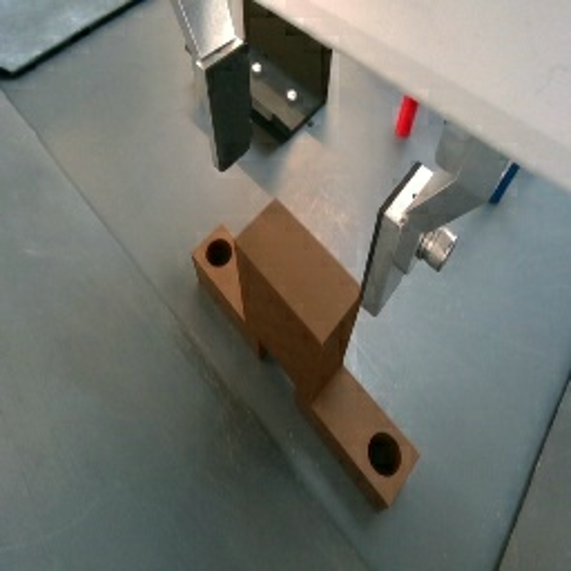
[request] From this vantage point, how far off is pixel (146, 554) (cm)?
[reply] I'd say 13.8 centimetres.
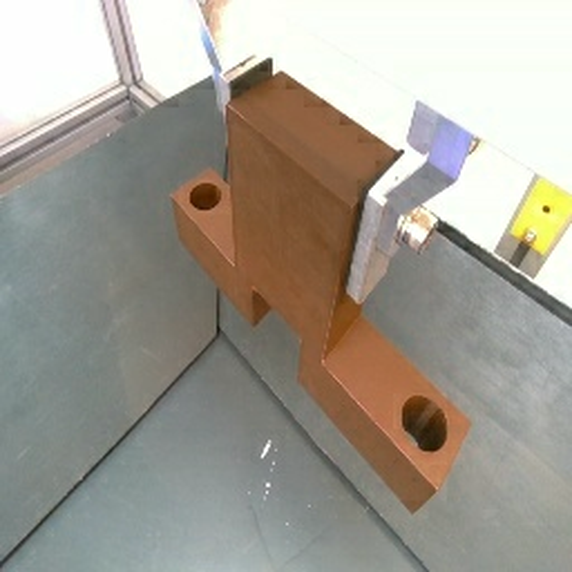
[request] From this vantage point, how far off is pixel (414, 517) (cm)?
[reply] I'd say 31.6 centimetres.
